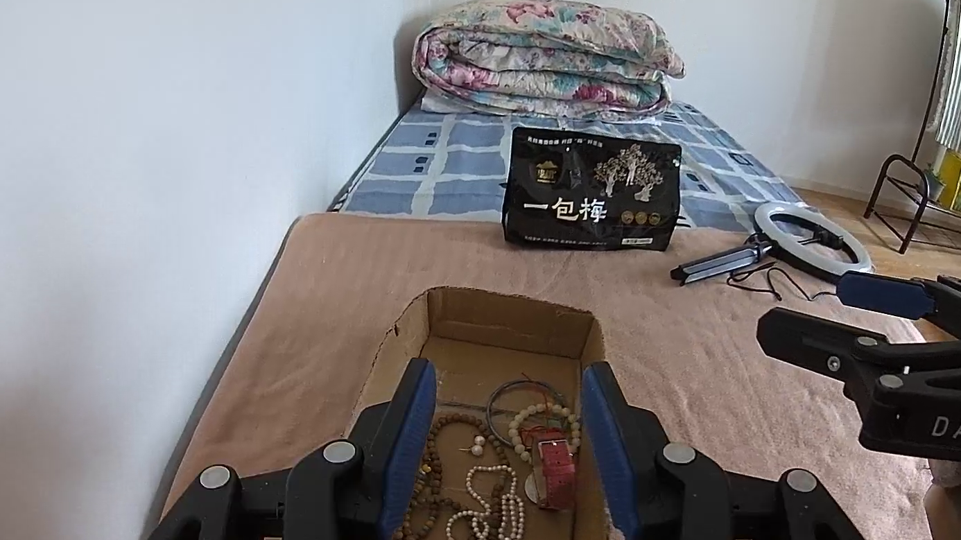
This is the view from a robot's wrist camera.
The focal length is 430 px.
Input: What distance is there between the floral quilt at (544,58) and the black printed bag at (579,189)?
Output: 67.5 cm
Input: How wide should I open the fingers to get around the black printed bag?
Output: 15.0 cm
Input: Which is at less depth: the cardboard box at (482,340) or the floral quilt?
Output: The cardboard box
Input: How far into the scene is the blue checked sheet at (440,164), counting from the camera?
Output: 83.3 cm
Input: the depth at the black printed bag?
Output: 54.1 cm
